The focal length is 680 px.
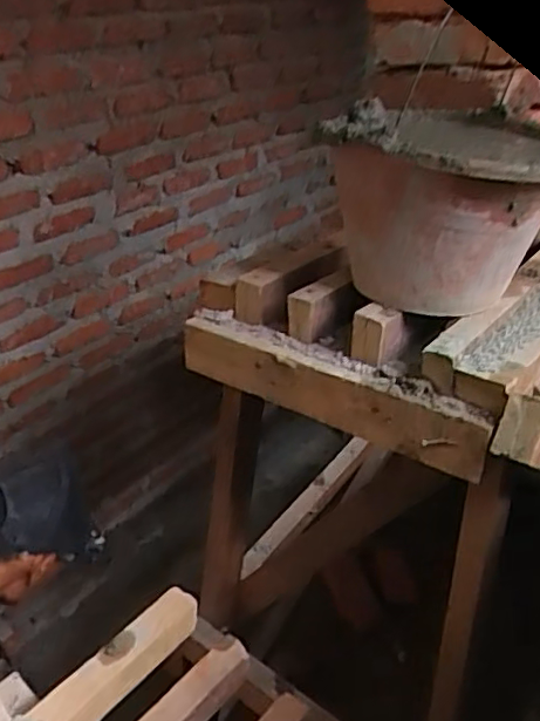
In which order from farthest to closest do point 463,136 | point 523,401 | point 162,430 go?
point 162,430 > point 463,136 > point 523,401

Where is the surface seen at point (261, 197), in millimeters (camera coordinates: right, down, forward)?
(-26, -510, 2165)

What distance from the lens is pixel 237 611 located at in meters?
1.05

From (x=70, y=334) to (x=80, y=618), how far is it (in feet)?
3.15

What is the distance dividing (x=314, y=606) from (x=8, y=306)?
1333 mm

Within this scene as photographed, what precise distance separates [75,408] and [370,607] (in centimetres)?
107.3

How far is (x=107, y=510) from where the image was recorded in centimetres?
205.6

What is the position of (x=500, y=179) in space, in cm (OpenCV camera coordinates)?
(19.7, -15.4, 58.8)

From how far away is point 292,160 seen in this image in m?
2.32

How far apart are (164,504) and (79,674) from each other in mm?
1547

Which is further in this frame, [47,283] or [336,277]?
[47,283]

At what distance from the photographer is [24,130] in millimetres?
1500

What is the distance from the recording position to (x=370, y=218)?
0.68m

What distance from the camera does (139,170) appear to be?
178.1 cm

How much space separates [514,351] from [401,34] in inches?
16.34

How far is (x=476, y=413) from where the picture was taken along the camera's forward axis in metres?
0.62

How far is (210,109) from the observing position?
196.6cm

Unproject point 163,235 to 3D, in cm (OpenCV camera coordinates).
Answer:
(-29.7, -34.8, 191.5)

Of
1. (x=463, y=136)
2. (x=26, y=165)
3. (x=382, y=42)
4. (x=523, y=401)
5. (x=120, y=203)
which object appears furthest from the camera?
(x=120, y=203)

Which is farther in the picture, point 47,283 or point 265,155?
point 265,155

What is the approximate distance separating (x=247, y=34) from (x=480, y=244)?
168.0cm

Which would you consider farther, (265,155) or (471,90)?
(265,155)

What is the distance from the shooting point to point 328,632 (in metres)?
2.13
